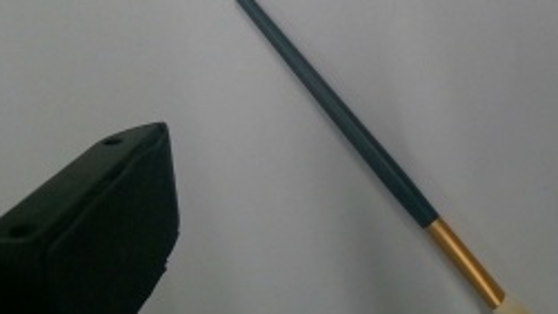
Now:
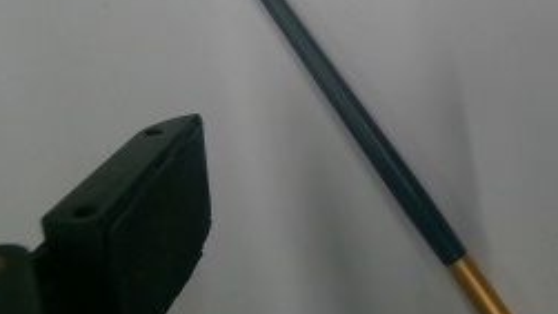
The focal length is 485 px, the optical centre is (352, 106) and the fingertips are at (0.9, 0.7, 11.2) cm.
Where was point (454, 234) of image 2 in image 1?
[429, 203]
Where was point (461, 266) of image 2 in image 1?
[436, 227]
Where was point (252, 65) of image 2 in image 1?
[257, 84]
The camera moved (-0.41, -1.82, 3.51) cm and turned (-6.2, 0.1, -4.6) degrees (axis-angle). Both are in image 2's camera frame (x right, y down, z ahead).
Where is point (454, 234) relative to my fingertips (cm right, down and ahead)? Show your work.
Match in image 1: (429, 203)
Lens distortion: small
Without the rotation = (429, 203) rotated by (6.2, -0.1, 4.6) degrees = (421, 155)
Shift in y = 155 - 234 = -79 px
Pixels from centre = 155 - 106 = 49 px
Depth = (focal length * move down - pixels from centre * move ahead) / shift = (485 * (-1.82) - 49 * 3.51) / (-79) = (-882.7 - 171.99) / (-79) = -1054.69 / (-79) = 13.4 cm
Right of the camera = (x - centre x) * depth / focal length = (454 - 352) * 13.4 / 485 = 2.8 cm
Down from the camera = (y - centre y) * depth / focal length = (234 - 106) * 13.4 / 485 = 3.5 cm
Offset = (right, down, depth) - fingertips = (2.8, 3.5, 13.4) - (0.9, 0.7, 11.2) = (1.9, 2.8, 2.2) cm
Would the fingertips close on that exact spot? no
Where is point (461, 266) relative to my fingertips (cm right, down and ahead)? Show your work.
Match in image 1: (436, 227)
Lens distortion: small
Without the rotation = (436, 227) rotated by (6.2, -0.1, 4.6) degrees = (426, 179)
Shift in y = 179 - 266 = -87 px
Pixels from centre = 179 - 106 = 73 px
Depth = (focal length * move down - pixels from centre * move ahead) / shift = (485 * (-1.82) - 73 * 3.51) / (-87) = (-882.7 - 256.23) / (-87) = -1138.93 / (-87) = 13.1 cm
Right of the camera = (x - centre x) * depth / focal length = (461 - 352) * 13.1 / 485 = 2.9 cm
Down from the camera = (y - centre y) * depth / focal length = (266 - 106) * 13.1 / 485 = 4.3 cm
Offset = (right, down, depth) - fingertips = (2.9, 4.3, 13.1) - (0.9, 0.7, 11.2) = (2.0, 3.6, 1.9) cm
Would the fingertips close on that exact spot? no
